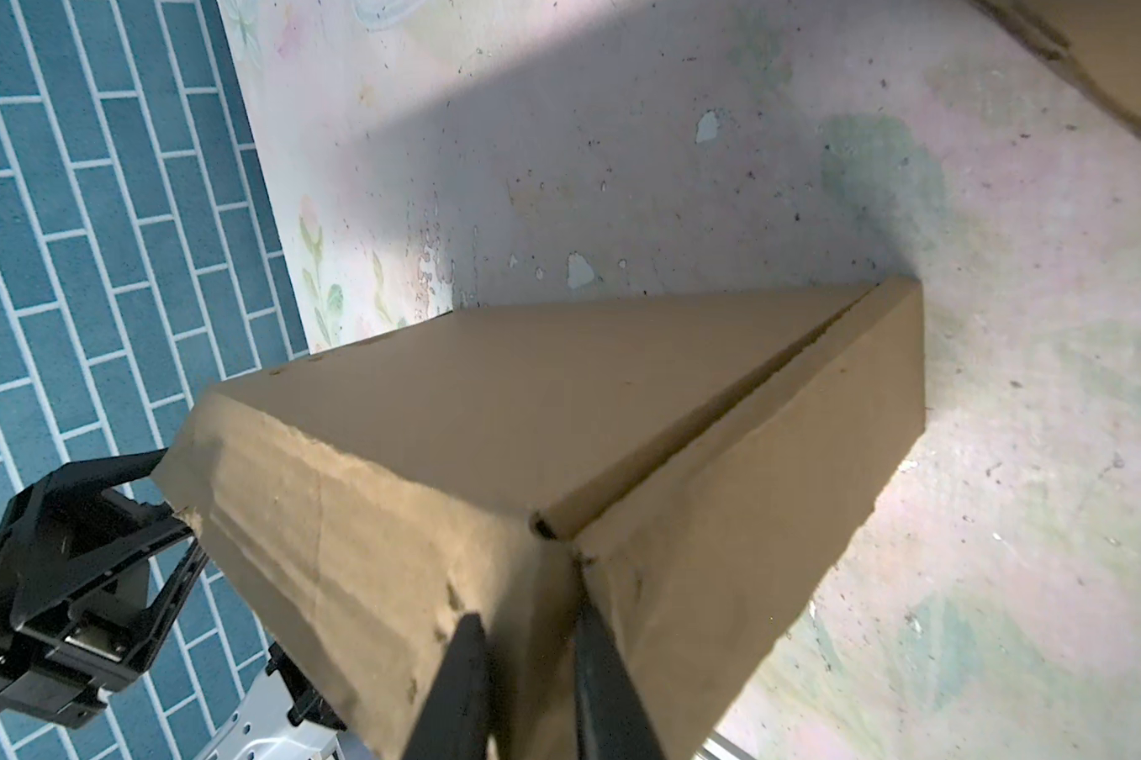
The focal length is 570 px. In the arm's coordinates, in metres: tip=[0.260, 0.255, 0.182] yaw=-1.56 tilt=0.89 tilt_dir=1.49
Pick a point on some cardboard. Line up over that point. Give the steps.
Cardboard: at (658, 451)
Spot straight below the gripper: (904, 342)
Offset right in the image ≈ -0.001 m
Offset up in the image ≈ 0.020 m, after correcting for the viewing angle (in raw pixels, the point is below the landing spot)
Image right, in the arm's axes = (cos(yaw), sin(yaw)) = (cos(-1.56), sin(-1.56)) = (0.011, -1.000)
Image up, in the arm's axes = (-sin(yaw), cos(yaw)) = (1.000, 0.011)
Move = offset right × image right + offset up × image up = -0.001 × (0.011, -1.000) + 0.020 × (1.000, 0.011) = (0.020, 0.001) m
New position = tip + move = (0.260, 0.255) + (0.020, 0.001) = (0.280, 0.256) m
Length of the move = √(0.020² + 0.001²) = 0.02002 m
Lined up to begin with (within 0.02 m)? 0.02002 ≥ 0.02, so no
